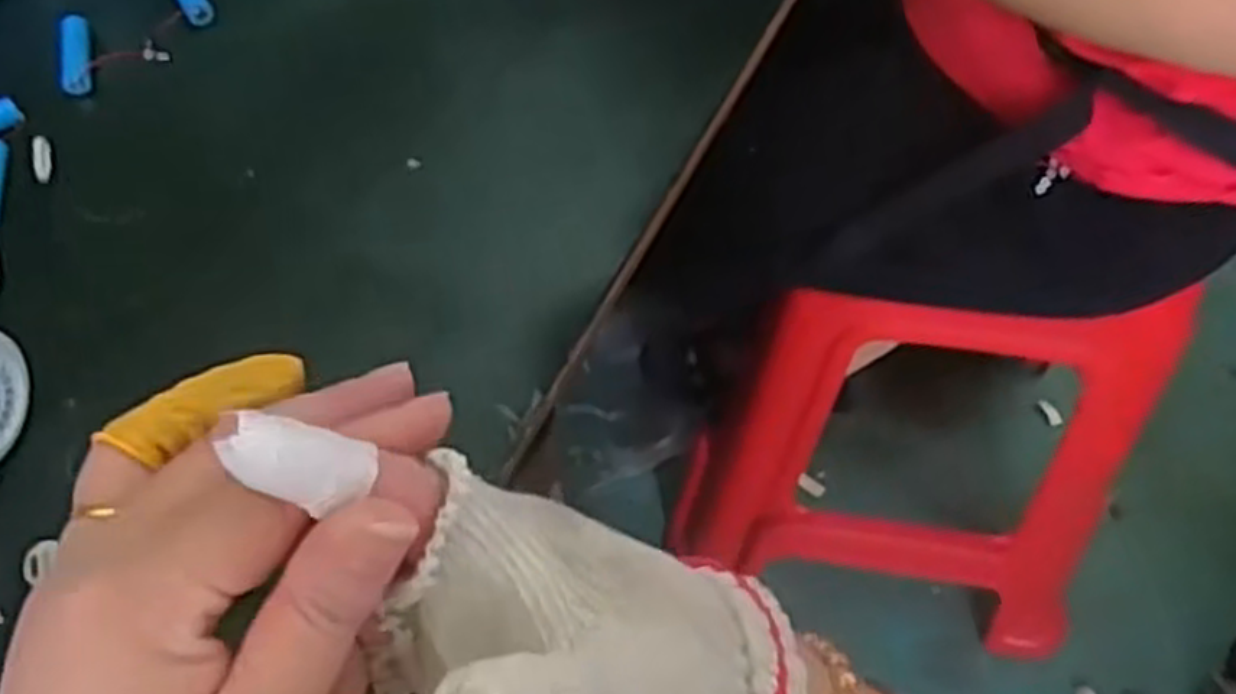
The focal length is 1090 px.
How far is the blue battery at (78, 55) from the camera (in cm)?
57.2
